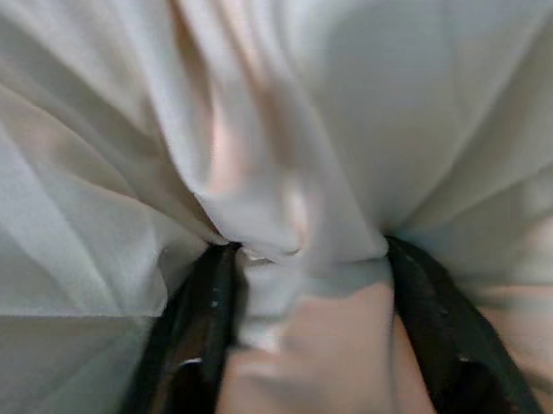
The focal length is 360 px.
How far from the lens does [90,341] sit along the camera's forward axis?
77mm

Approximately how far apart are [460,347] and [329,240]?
0.032m

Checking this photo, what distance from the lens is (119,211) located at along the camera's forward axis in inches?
2.95

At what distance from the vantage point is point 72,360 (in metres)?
0.075

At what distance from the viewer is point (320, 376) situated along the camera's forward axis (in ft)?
0.271

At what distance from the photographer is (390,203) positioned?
8.7cm

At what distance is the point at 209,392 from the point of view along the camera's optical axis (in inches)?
3.05

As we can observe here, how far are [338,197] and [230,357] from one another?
45 millimetres

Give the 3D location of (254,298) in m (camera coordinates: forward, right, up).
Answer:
(0.085, -0.005, -0.021)

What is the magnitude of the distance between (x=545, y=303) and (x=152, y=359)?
0.088 m

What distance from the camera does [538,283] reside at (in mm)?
85

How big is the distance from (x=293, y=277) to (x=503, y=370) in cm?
4.3

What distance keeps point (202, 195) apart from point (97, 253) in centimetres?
2.4

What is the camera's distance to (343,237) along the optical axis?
0.081 metres

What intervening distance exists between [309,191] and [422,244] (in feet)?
0.112

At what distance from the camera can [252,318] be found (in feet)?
0.274

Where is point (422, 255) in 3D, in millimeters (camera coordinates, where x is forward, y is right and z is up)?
(85, 34, -12)

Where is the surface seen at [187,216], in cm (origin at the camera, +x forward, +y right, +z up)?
(8.3, -2.0, -0.2)
